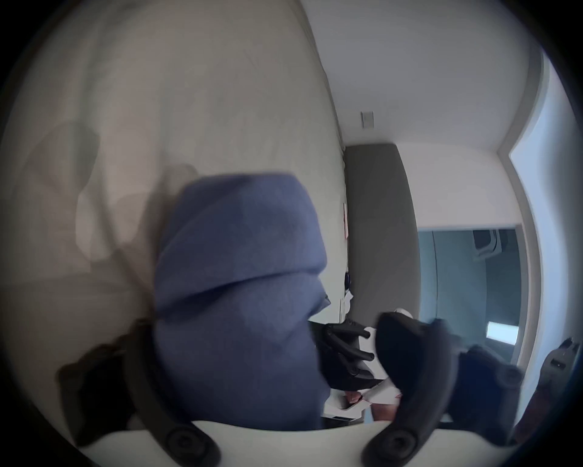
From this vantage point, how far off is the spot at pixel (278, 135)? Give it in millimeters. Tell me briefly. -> The distance between the lens and the spot at pixel (278, 135) is 198 mm.
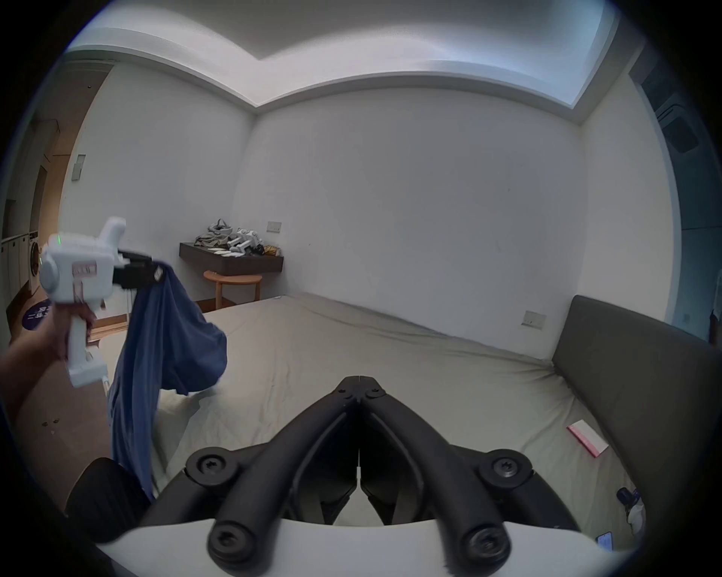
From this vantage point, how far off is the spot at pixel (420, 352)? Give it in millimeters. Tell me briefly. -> The distance between the lens and the spot at pixel (420, 352) is 1023 mm.
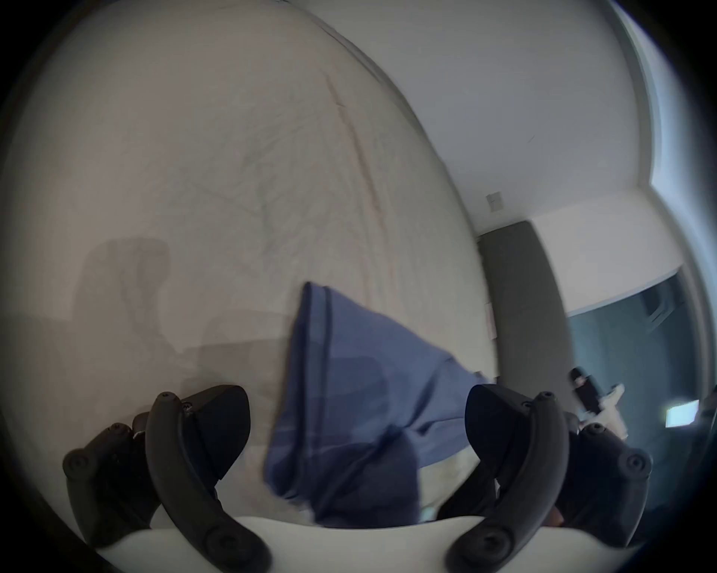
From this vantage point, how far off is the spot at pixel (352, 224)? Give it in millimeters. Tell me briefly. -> The distance between the lens and the spot at pixel (352, 224) is 190 mm.
